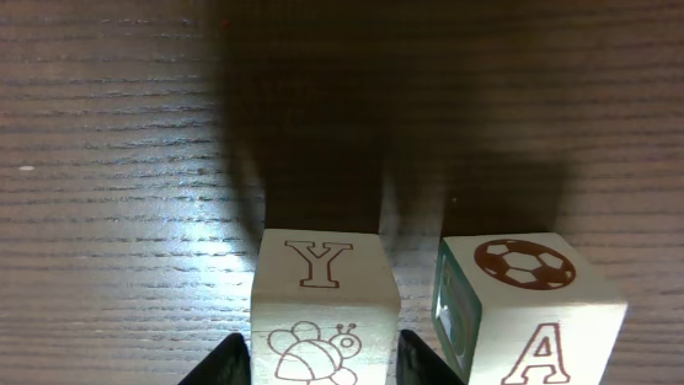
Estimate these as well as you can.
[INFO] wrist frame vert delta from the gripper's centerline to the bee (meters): up by 0.009
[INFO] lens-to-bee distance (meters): 0.085
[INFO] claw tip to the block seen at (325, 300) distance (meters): 0.024
